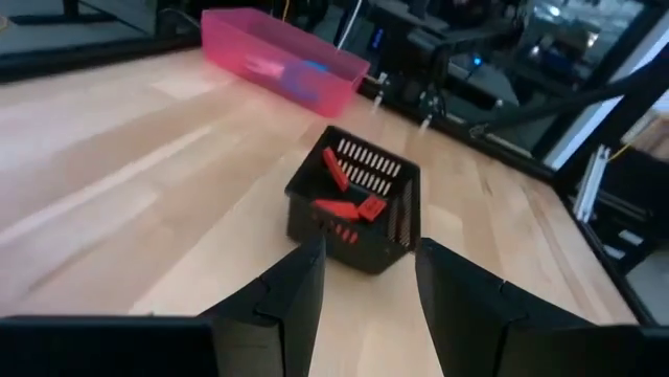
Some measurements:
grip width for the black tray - 0.112 m
